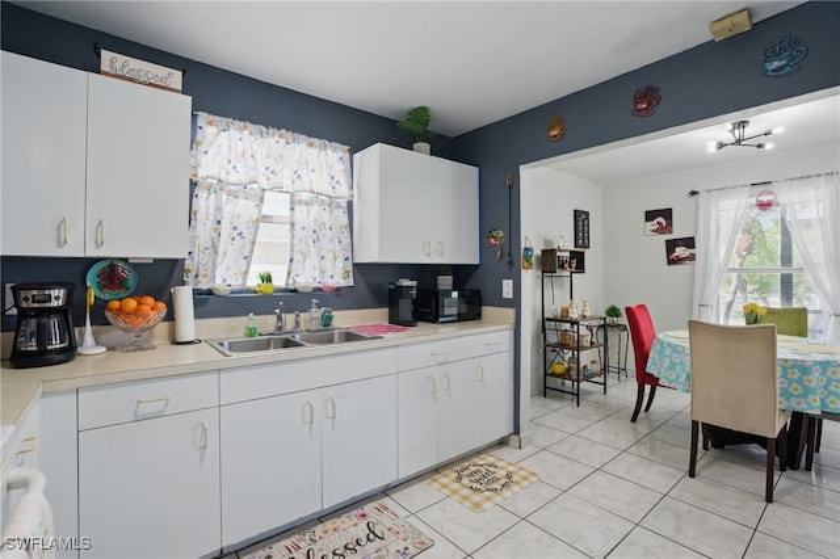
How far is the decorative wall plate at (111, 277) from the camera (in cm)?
207.6
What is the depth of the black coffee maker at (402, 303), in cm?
295.9
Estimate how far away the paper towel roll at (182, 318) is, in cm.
213.5
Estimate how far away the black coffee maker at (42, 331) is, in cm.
165.5
